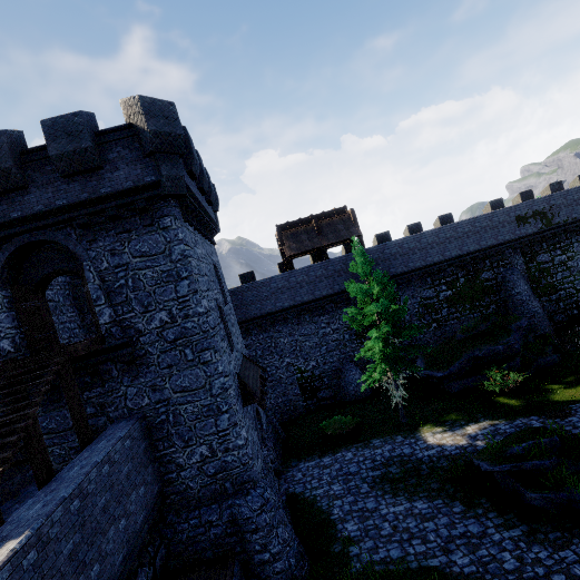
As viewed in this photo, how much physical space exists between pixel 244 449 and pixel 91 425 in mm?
5341

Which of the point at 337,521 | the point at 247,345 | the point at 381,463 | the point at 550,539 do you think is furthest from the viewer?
the point at 247,345

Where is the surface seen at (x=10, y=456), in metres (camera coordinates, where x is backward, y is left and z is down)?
(-7.79, 6.05, 3.61)

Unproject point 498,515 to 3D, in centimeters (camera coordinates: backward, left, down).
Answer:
(-1221, -702, 761)

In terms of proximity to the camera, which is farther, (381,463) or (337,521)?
(381,463)

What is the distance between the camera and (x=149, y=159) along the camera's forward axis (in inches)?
471

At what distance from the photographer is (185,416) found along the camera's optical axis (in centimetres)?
1267

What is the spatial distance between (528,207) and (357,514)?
26.1m

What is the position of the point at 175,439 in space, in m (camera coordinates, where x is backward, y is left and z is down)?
(-12.66, 4.03, 5.24)

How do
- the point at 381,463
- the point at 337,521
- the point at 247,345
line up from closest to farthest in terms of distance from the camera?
1. the point at 337,521
2. the point at 381,463
3. the point at 247,345

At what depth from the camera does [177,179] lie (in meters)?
12.3

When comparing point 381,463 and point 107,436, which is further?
point 381,463

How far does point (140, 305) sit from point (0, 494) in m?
6.75

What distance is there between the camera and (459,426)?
18138 millimetres

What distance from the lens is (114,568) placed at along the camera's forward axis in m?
8.57

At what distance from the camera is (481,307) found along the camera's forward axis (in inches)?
1111

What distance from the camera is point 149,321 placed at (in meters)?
12.5

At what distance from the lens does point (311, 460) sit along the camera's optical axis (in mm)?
19606

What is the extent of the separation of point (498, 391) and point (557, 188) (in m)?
23.8

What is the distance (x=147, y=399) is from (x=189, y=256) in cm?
522

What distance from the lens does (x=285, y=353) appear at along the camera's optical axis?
27.1 meters

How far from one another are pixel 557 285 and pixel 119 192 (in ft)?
105
